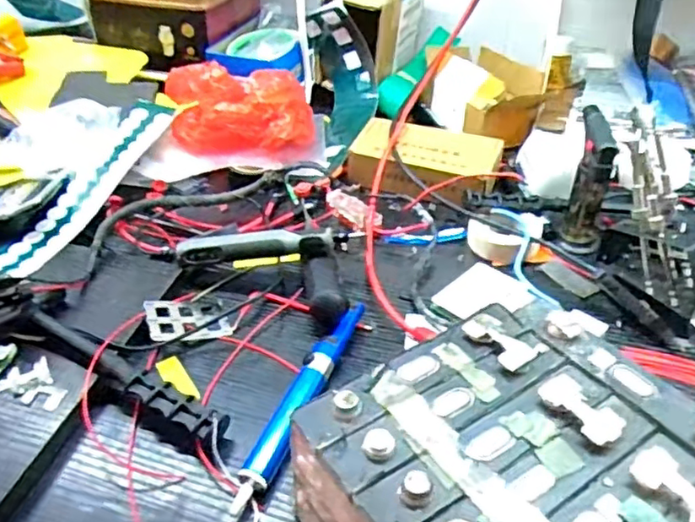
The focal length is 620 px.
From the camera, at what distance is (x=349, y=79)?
0.810 metres

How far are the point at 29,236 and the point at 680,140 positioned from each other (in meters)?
0.669

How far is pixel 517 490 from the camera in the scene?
0.282 meters

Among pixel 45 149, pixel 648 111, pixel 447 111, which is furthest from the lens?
pixel 447 111

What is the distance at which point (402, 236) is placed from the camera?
0.599m

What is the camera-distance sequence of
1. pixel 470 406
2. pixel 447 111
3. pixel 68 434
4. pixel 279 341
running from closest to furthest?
pixel 470 406 < pixel 68 434 < pixel 279 341 < pixel 447 111

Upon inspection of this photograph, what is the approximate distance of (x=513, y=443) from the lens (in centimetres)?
30.1

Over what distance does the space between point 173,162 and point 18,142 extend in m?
0.151

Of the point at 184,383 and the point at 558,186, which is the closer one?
the point at 184,383

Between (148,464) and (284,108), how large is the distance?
1.321 ft

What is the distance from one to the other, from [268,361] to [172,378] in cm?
7.3

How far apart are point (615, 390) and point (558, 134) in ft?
1.313

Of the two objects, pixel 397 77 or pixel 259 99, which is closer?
pixel 259 99

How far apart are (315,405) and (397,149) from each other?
1.282ft

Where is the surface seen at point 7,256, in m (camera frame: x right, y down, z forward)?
(-0.299, -0.004, 0.544)

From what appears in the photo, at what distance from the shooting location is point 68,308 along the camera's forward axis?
1.628ft

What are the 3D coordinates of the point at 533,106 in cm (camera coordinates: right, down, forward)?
(20.8, -17.3, 69.2)

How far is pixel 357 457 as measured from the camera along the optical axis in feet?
0.971

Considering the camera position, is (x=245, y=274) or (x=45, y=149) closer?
(x=245, y=274)

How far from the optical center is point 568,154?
0.650 m

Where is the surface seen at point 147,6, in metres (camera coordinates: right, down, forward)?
(-0.247, -0.314, 0.765)

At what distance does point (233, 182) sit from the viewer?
69.5 cm

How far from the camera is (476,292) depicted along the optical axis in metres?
0.517
